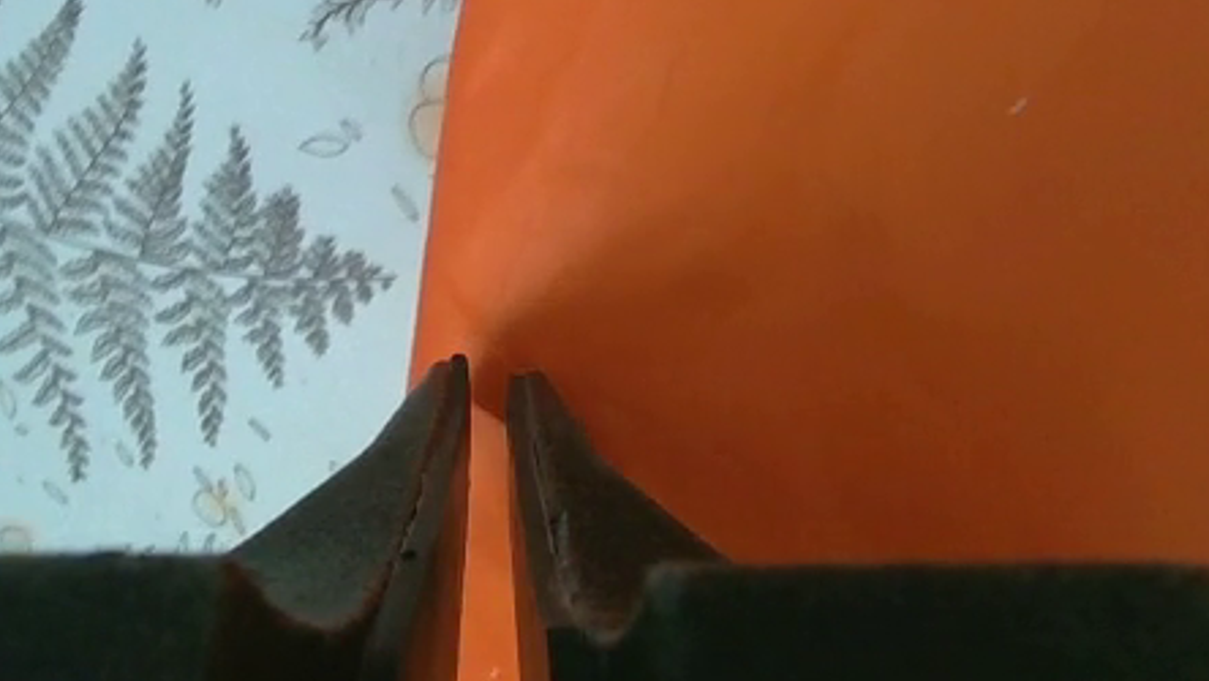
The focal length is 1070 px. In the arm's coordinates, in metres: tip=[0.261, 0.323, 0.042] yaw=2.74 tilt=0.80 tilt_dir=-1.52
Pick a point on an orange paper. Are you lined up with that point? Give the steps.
Orange paper: pixel (902, 170)
Spot straight below the gripper: (512, 375)
Offset right in the image ≈ 0.052 m
Offset up in the image ≈ 0.032 m
Image right, in the arm's axes = (cos(yaw), sin(yaw)) = (cos(2.74), sin(2.74)) = (-0.920, 0.391)
Image up, in the arm's axes = (-sin(yaw), cos(yaw)) = (-0.391, -0.920)
Move = offset right × image right + offset up × image up = 0.052 × (-0.920, 0.391) + 0.032 × (-0.391, -0.920) = (-0.060, -0.009) m
Goal = tip + move = (0.261, 0.323) + (-0.060, -0.009) = (0.201, 0.314) m
Distance to move = √((-0.060)² + (-0.009)²) = 0.061 m
Lined up (within 0.02 m)? 0.061 ≥ 0.02, so no
